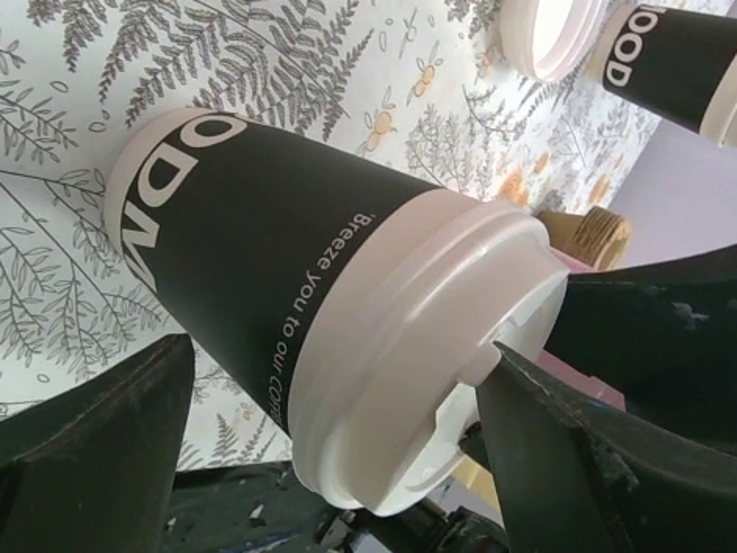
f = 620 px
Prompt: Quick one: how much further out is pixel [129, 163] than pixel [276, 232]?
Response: 3.6 cm

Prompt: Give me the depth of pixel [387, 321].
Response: 12.3 cm

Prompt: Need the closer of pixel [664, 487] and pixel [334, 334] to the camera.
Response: Pixel [664, 487]

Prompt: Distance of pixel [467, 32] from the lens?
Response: 31.3 cm

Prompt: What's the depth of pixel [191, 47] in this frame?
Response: 18.6 cm

